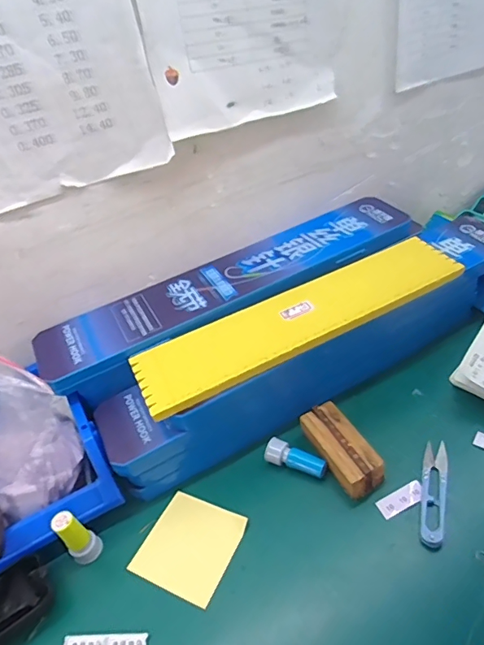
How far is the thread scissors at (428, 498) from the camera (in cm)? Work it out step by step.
Edge pixels: (439, 441), (435, 550)
True span parallel to the image plane ~ 10.0 cm
Apparent span = sqrt((439 - 435)**2 + (550 - 441)**2) = 109 px
Focal length ~ 470 px
Distance = focal length * true span / apparent span = 470 * 10.0 / 109 = 43.1 cm
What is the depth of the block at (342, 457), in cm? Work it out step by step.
Edge pixels: (315, 406), (373, 491)
True span parallel to the image plane ~ 10.1 cm
Apparent span = sqrt((373 - 315)**2 + (491 - 406)**2) = 103 px
Distance = focal length * true span / apparent span = 470 * 10.1 / 103 = 46.1 cm
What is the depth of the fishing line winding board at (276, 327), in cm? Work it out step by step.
Edge pixels: (140, 391), (452, 258)
True span parallel to the image plane ~ 35.5 cm
Apparent span = sqrt((452 - 140)**2 + (391 - 258)**2) = 339 px
Distance = focal length * true span / apparent span = 470 * 35.5 / 339 = 49.2 cm
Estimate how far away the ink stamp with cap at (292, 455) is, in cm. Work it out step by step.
Edge pixels: (266, 446), (326, 472)
True span parallel to the image plane ~ 6.4 cm
Apparent span = sqrt((326 - 266)**2 + (472 - 446)**2) = 65 px
Distance = focal length * true span / apparent span = 470 * 6.4 / 65 = 46.3 cm
